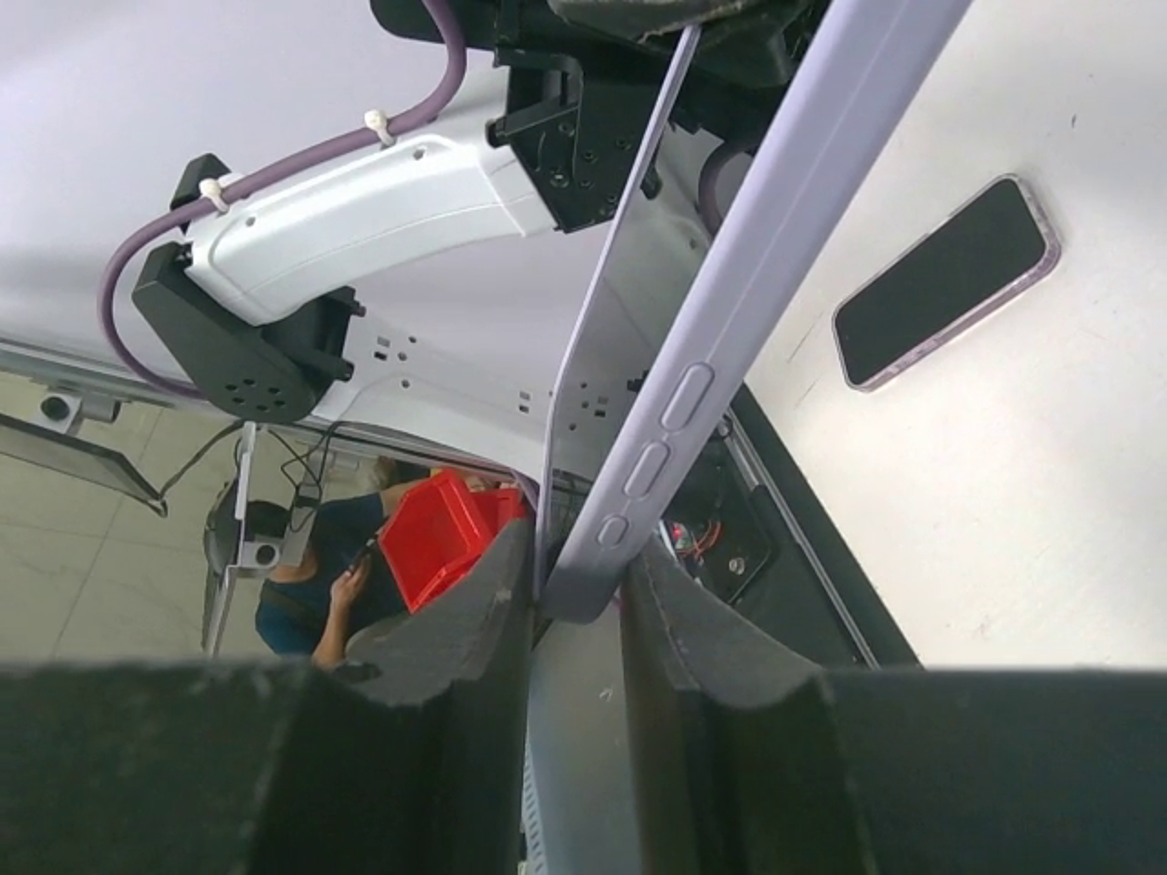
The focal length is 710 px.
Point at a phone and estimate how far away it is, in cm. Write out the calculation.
Position in the image: (994, 247)
Endpoints: (842, 355), (1042, 212)
Apparent size = sqrt((1042 - 842)**2 + (355 - 212)**2) = 246 px
Physical size ~ 14.7 cm
Depth = focal length * physical size / apparent size = 710 * 14.7 / 246 = 42.4 cm
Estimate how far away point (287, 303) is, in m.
0.351
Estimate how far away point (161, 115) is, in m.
0.635
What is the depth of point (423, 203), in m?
0.301
